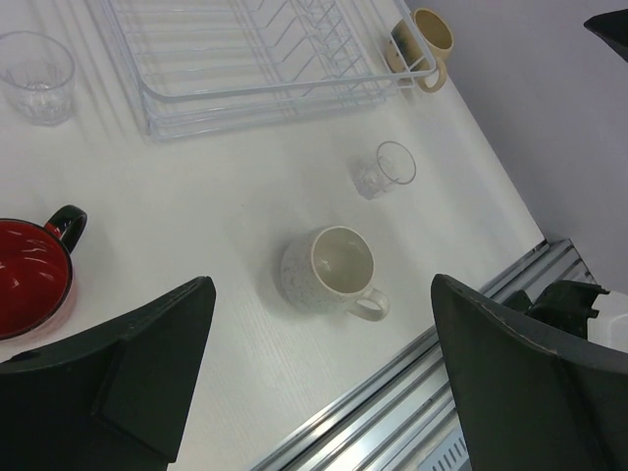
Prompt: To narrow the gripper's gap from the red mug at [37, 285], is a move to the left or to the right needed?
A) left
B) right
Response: A) left

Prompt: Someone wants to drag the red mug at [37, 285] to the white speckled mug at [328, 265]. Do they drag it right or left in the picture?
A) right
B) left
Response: A) right

